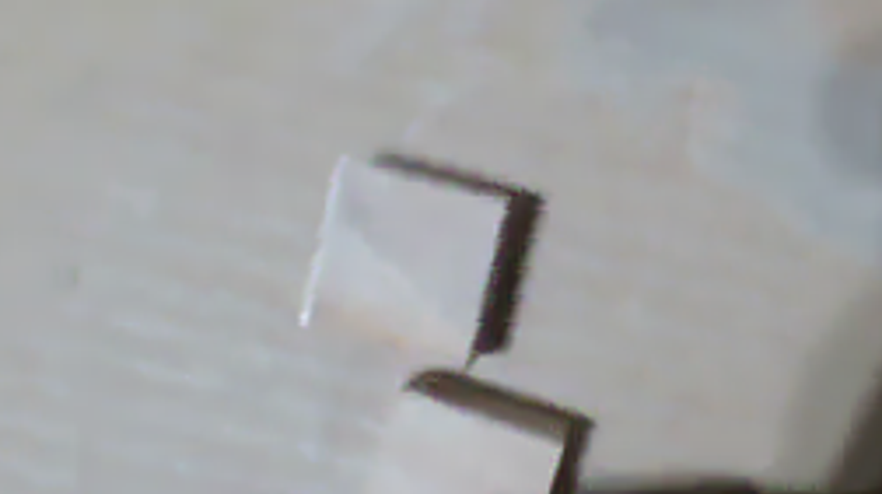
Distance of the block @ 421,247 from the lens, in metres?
0.288 metres
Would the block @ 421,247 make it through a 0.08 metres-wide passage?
Yes
